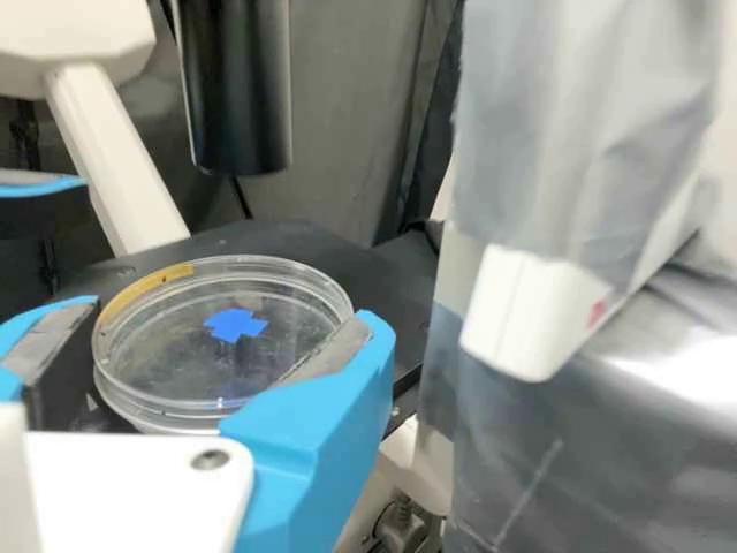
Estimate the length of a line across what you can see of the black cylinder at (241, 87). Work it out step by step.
True span ≈ 4.4 cm
Opposite edges: (184, 89), (289, 87)
Span in pixels = √((289 - 184)² + (89 - 87)²) = 105 px
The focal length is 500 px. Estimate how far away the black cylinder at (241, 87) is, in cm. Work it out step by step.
Distance = focal length · true span / span in pixels = 500 · 4.4 / 105 = 21.0 cm
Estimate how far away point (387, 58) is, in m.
1.019
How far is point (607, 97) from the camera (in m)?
0.084
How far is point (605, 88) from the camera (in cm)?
8.4
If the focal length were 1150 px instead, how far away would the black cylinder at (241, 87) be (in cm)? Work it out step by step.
Distance = focal length · true span / span in pixels = 1150 · 4.4 / 105 = 48.2 cm
